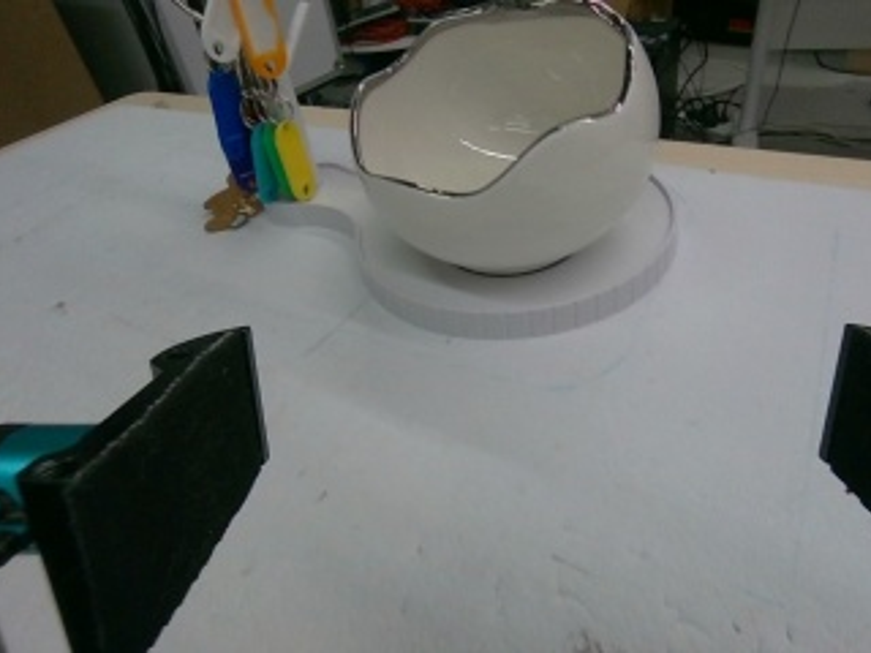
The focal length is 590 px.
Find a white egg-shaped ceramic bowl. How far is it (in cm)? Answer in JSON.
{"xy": [504, 123], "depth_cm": 30.6}
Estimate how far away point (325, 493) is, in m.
0.21
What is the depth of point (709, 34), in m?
2.49
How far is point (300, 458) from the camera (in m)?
0.22
